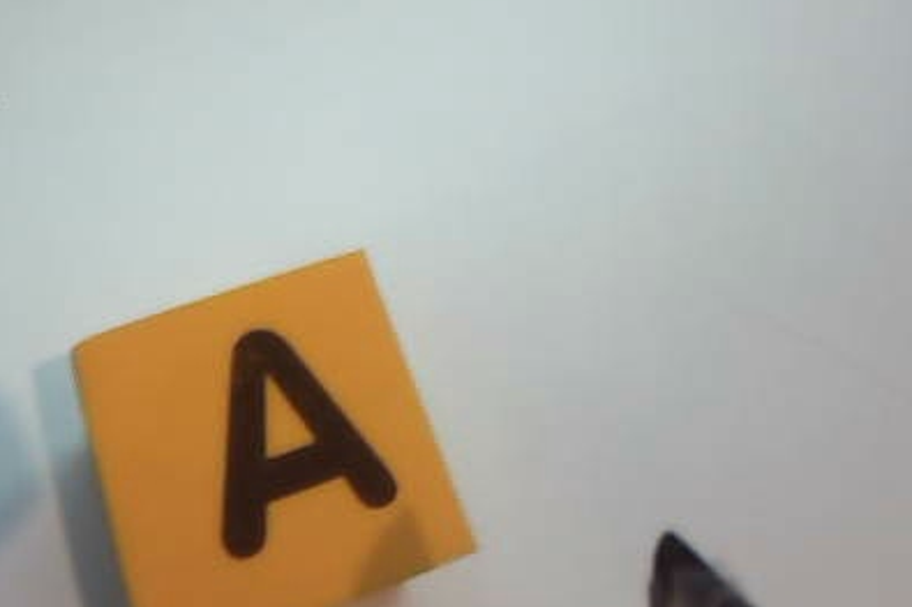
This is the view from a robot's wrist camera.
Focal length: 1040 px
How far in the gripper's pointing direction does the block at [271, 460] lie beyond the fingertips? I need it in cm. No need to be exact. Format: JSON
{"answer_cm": 5}
